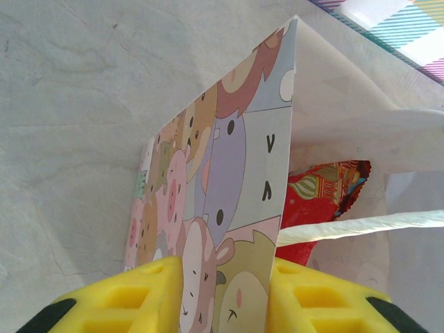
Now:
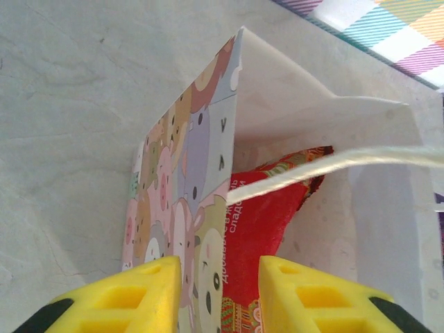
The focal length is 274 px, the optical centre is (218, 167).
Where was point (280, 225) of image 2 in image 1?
[304, 246]
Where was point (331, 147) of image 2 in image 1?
[368, 162]
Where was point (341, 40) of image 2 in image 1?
[367, 39]
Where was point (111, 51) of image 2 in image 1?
[124, 38]
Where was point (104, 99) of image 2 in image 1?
[114, 89]
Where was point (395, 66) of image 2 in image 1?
[421, 70]
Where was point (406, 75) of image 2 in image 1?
[433, 80]
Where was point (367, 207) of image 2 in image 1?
[405, 232]
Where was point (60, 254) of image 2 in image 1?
[60, 252]
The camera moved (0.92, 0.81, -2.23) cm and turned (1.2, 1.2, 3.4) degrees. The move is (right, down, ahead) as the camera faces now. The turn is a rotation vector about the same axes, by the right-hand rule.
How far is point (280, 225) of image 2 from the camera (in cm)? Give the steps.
Same point in image 1: (304, 246)
Lens distortion: small
With the camera's turn undone = (304, 246) rotated by (-1.2, -1.2, -3.4) degrees = (303, 247)
Shift in x = 303 - 280 = 23 px
Pixels from centre = 303 - 218 = 85 px
Depth = (focal length × move right - pixels from centre × move ahead) / shift = (274 × 0.92 - 85 × (-2.23)) / 23 = (252.08 - (-189.55)) / 23 = 441.63 / 23 = 19.2 cm
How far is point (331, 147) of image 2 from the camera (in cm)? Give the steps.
Same point in image 1: (368, 162)
Lens distortion: small
With the camera's turn undone = (368, 162) rotated by (-1.2, -1.2, -3.4) degrees = (360, 159)
Shift in x = 360 - 331 = 29 px
Pixels from centre = 360 - 218 = 142 px
Depth = (focal length × move right - pixels from centre × move ahead) / shift = (274 × 0.92 - 142 × (-2.23)) / 29 = (252.08 - (-316.66)) / 29 = 568.74 / 29 = 19.6 cm
